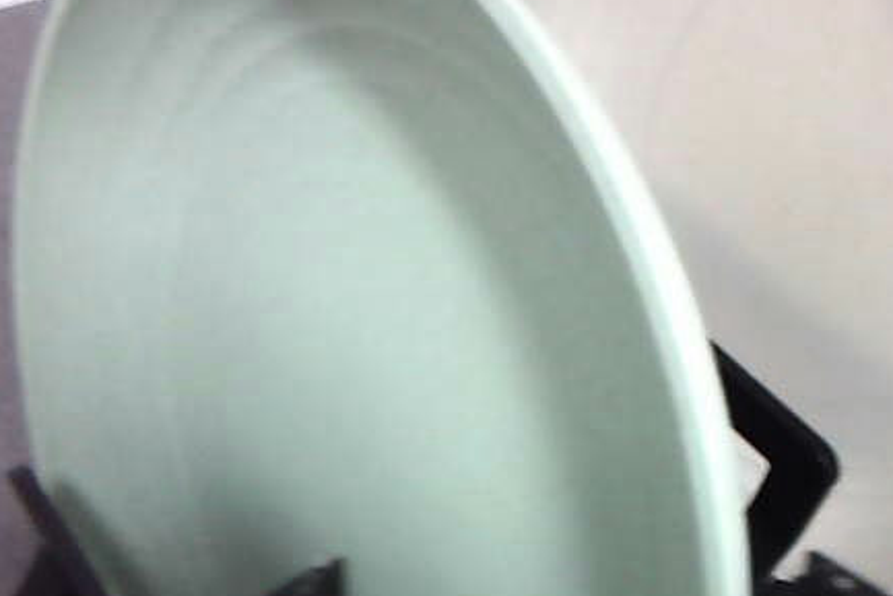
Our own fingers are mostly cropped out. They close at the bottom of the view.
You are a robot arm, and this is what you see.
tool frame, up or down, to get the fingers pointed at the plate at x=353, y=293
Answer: up
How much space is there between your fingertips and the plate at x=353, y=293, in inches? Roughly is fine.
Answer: 3
